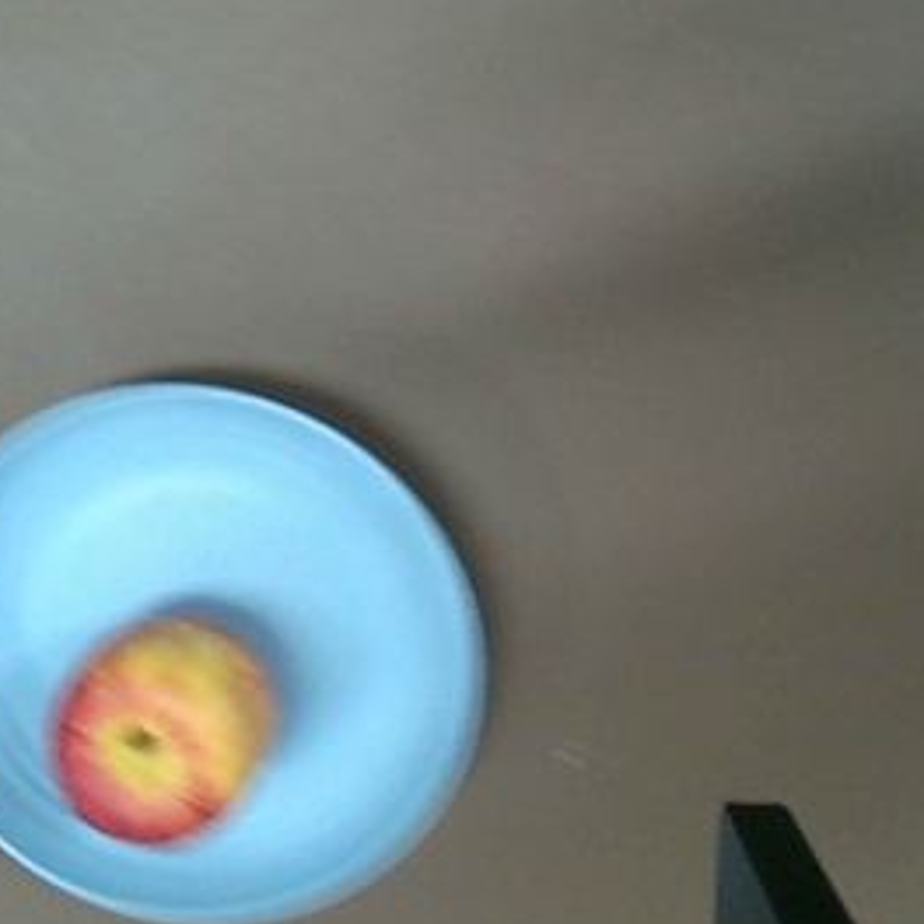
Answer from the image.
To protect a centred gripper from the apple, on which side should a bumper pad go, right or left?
left

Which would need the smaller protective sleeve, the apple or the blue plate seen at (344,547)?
the apple

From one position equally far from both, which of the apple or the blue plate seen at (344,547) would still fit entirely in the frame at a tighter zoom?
the apple

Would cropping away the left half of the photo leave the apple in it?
no

